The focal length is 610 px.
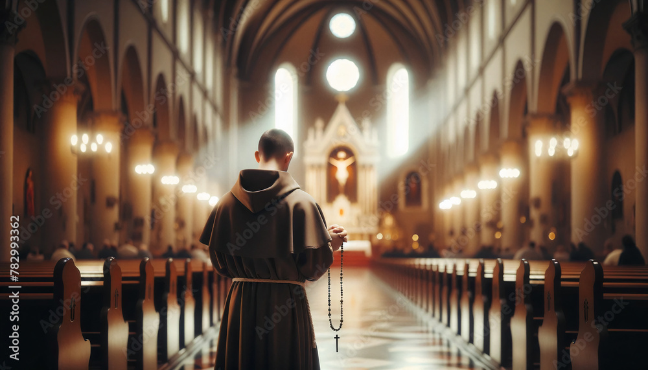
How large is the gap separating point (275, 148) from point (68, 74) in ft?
32.4

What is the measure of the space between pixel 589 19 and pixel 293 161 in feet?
73.4

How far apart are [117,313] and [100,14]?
1004 centimetres

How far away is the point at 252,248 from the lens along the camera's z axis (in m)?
2.88

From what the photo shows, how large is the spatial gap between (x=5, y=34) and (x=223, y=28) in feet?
61.9

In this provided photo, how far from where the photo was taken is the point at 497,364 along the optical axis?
18.5ft

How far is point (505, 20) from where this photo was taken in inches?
729

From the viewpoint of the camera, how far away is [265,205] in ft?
9.41

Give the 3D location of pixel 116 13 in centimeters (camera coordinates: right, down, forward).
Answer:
(-468, -385, 1370)

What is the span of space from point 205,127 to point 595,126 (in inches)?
622

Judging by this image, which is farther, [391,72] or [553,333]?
[391,72]

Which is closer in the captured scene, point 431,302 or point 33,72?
point 431,302

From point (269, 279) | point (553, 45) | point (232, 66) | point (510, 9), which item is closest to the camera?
point (269, 279)

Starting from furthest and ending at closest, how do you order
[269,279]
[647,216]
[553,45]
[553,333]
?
1. [553,45]
2. [647,216]
3. [553,333]
4. [269,279]

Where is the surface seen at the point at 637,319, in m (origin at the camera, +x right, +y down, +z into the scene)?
(2.33, 1.00, 4.50)

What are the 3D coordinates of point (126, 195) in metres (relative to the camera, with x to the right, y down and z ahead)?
(-6.59, 0.35, 20.23)

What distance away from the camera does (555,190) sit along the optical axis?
19453 mm

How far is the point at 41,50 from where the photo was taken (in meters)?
13.8

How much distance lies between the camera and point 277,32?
1296 inches

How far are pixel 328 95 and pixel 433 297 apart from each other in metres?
24.8

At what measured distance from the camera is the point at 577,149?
12.7m

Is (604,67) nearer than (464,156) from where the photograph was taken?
Yes

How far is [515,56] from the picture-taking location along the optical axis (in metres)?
17.2
